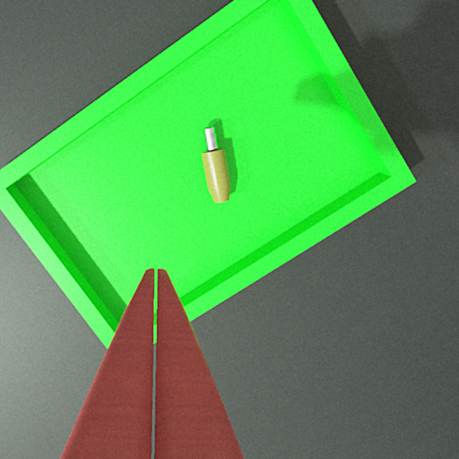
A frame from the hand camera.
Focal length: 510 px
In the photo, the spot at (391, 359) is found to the right of the gripper.
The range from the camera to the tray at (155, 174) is 242 mm.
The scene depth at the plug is 230 mm.
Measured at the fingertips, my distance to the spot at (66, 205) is 112 mm.
